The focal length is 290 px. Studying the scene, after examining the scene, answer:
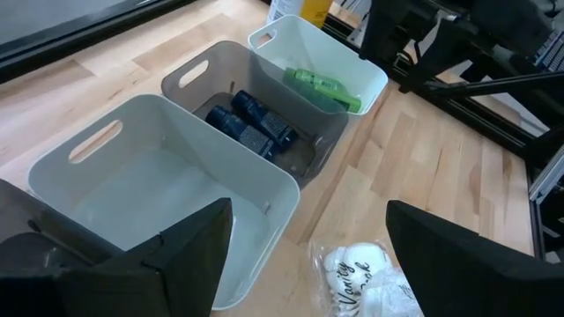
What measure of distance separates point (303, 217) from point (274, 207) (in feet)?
0.178

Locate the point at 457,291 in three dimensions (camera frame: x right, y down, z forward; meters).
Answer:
(0.043, 0.032, 0.069)

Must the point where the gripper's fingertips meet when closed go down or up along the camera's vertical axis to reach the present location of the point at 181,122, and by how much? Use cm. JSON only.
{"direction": "up", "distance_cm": 6.0}

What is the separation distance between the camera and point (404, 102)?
567mm

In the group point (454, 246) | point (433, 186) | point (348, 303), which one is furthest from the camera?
point (433, 186)

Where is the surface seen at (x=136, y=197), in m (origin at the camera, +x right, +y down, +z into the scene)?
(-0.159, 0.039, 0.304)

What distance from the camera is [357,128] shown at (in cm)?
48.0

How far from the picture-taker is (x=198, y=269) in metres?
0.076

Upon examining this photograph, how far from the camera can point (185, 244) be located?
6.9cm

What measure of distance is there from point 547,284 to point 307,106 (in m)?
0.359

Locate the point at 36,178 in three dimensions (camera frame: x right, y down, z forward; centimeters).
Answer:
(-19.3, 1.3, 22.0)

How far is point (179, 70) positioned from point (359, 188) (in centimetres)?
27.9

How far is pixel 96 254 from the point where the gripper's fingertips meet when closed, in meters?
0.219

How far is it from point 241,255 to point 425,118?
1.476 feet

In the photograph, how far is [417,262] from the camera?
0.284 feet

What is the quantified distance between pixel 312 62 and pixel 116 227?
0.392 meters

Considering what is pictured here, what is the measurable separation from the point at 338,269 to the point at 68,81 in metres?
0.406

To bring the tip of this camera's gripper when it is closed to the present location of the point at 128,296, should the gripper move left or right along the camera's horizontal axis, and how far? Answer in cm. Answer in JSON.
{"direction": "left", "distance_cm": 3.7}

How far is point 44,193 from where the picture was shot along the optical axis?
0.229m

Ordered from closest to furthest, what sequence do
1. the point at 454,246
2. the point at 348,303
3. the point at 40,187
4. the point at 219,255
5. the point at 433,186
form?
the point at 454,246 → the point at 219,255 → the point at 40,187 → the point at 348,303 → the point at 433,186

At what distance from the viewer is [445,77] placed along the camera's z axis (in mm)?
665

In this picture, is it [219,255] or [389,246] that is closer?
[219,255]

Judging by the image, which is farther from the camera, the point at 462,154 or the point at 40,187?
the point at 462,154

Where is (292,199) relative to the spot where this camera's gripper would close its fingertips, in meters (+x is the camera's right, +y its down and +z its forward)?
(-0.003, 0.018, 0.170)

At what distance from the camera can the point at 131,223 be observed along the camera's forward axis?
28.8 cm

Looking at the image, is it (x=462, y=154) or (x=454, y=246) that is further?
(x=462, y=154)

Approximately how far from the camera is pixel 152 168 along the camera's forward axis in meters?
0.328
